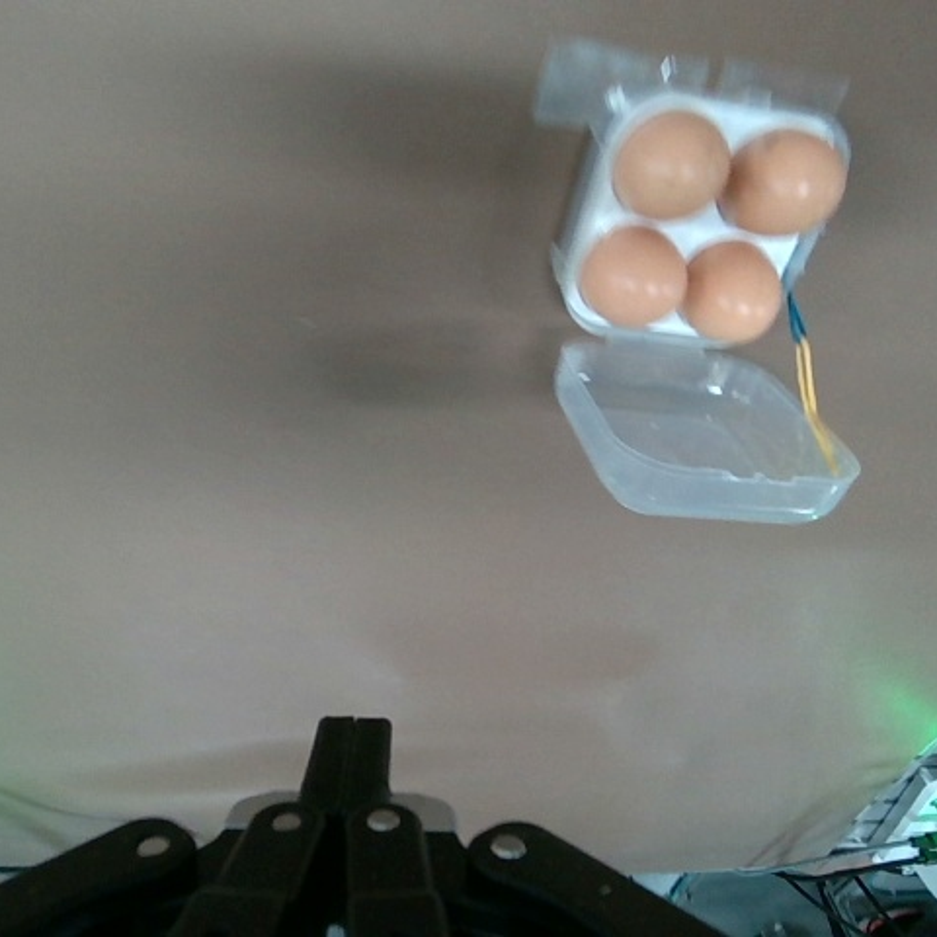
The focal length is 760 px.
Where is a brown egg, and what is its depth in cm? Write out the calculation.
Pixel: (670, 174)
Edges: (613, 165), (729, 165)
Apparent size = 729 − 613 = 116 px
True size ≈ 4.6 cm
Depth = focal length × true size ÷ apparent size = 760 × 4.6 ÷ 116 = 30.1 cm
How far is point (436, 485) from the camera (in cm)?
43.9
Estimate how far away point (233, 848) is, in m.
0.116
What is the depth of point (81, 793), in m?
0.598
